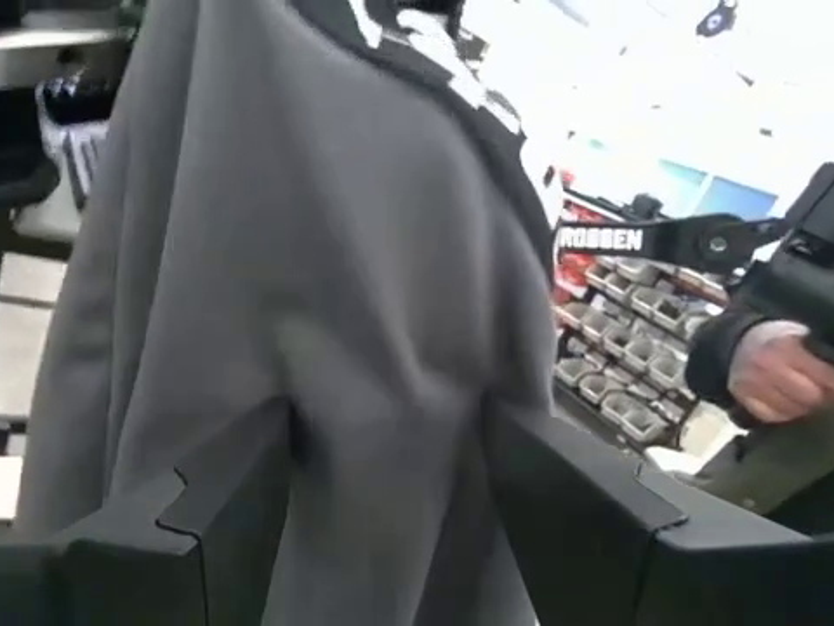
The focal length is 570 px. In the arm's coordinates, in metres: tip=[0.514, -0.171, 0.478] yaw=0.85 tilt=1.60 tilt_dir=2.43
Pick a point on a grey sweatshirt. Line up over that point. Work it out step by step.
Grey sweatshirt: at (289, 263)
Going straight down, the gripper lands at: (397, 416)
Offset right in the picture ≈ -0.029 m
Offset up in the picture ≈ -0.002 m
Picture right, in the arm's axes = (cos(yaw), sin(yaw)) = (cos(0.85), sin(0.85)) = (0.660, 0.751)
Picture up, in the arm's axes = (-sin(yaw), cos(yaw)) = (-0.751, 0.660)
Move = offset right × picture right + offset up × picture up = -0.029 × (0.660, 0.751) + (-0.002) × (-0.751, 0.660) = (-0.018, -0.023) m
Target = tip + move = (0.514, -0.171) + (-0.018, -0.023) = (0.496, -0.194) m
Length of the move = √((-0.018)² + (-0.023)²) = 0.029 m
Lined up before the move (within 0.02 m)? 0.029 ≥ 0.02, so no
